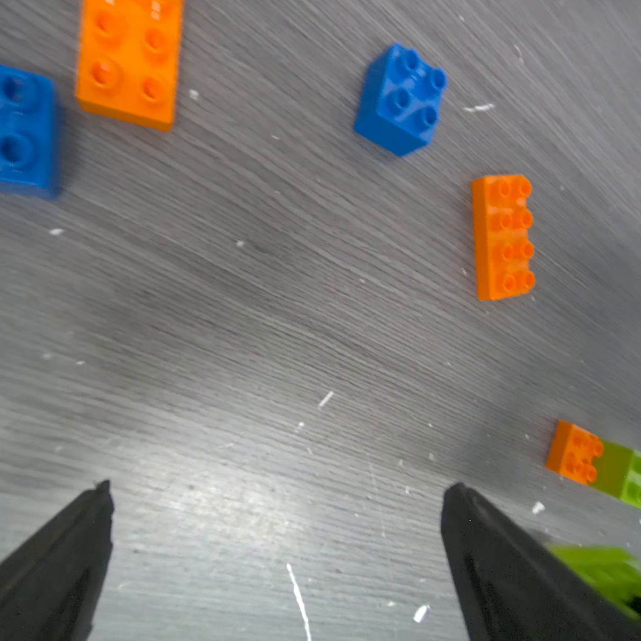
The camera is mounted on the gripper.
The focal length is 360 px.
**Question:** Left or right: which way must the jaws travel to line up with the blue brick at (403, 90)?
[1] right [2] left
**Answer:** [1] right

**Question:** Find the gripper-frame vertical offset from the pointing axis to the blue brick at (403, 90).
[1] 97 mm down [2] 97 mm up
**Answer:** [2] 97 mm up

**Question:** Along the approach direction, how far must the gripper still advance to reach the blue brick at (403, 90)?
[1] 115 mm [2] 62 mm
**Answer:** [1] 115 mm

